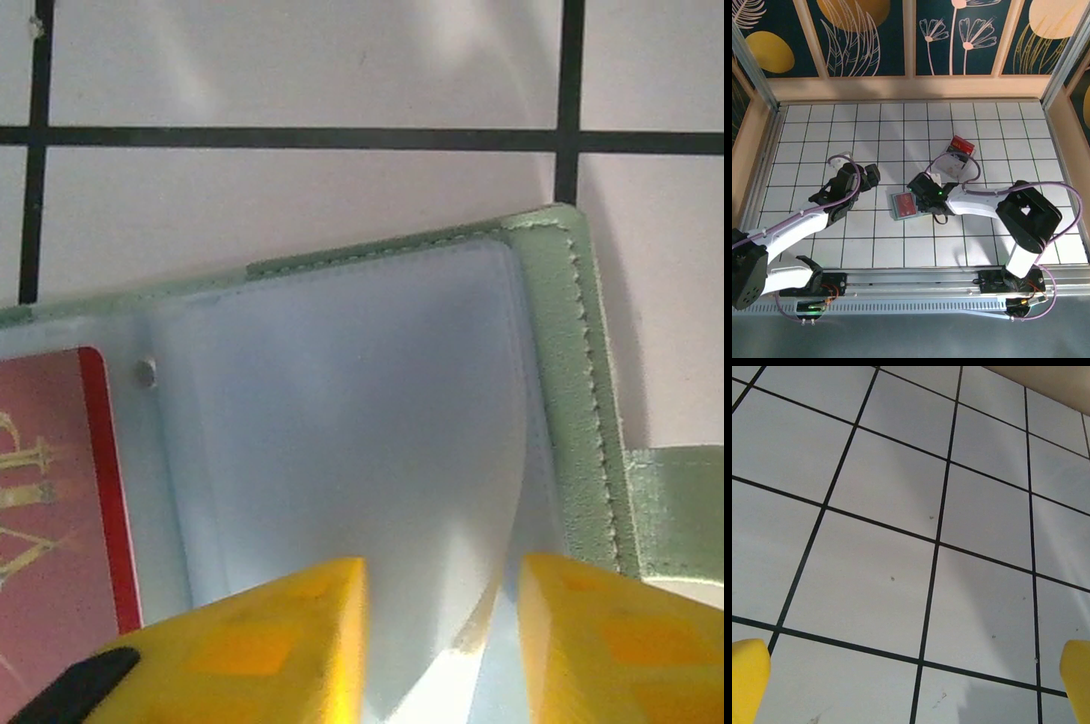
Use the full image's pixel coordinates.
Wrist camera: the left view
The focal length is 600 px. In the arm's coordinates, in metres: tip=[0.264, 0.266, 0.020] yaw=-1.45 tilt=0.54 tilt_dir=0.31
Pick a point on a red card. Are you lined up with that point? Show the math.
Red card: at (30, 497)
Where the gripper would land: (448, 569)
Offset right in the image ≈ -0.068 m
Offset up in the image ≈ 0.014 m
Image right, in the arm's axes = (cos(yaw), sin(yaw)) = (cos(-1.45), sin(-1.45)) = (0.121, -0.993)
Image up, in the arm's axes = (-sin(yaw), cos(yaw)) = (0.993, 0.121)
Move = offset right · image right + offset up · image up = -0.068 · (0.121, -0.993) + 0.014 · (0.993, 0.121) = (0.006, 0.069) m
Target = tip + move = (0.264, 0.266) + (0.006, 0.069) = (0.270, 0.335) m
Distance to move = √(0.006² + 0.069²) = 0.069 m
Lined up (within 0.02 m)? 0.069 ≥ 0.02, so no
